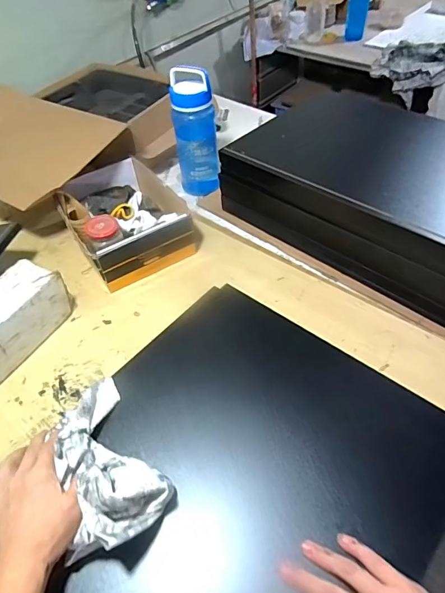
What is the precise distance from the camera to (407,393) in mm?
504

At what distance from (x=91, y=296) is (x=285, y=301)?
15.49 inches

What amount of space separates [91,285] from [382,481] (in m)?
0.644

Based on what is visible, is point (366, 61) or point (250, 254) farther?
point (366, 61)

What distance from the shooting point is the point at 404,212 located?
1.027 m

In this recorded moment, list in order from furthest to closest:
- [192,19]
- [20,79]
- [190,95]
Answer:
[192,19] → [20,79] → [190,95]

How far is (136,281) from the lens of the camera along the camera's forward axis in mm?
841

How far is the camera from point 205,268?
0.873 m

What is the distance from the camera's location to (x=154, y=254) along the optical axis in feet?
2.743

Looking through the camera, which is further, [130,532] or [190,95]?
[190,95]

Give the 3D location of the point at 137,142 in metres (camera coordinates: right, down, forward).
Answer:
(-0.221, -0.402, 1.068)

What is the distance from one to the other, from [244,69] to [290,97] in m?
0.389

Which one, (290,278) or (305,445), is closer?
(305,445)

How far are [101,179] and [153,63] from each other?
2.594 feet

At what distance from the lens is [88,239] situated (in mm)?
820

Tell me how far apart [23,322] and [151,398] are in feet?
1.055

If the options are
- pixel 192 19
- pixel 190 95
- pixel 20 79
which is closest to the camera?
pixel 190 95

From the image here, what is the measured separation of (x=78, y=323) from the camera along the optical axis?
79.5 centimetres

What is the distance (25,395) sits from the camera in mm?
701

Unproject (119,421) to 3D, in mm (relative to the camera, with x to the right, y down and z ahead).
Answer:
(-127, 154, 507)

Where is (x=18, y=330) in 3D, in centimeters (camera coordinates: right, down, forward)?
(-35.3, 6.0, 71.2)

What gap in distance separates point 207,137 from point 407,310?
596mm

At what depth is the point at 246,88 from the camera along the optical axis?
78.13 inches
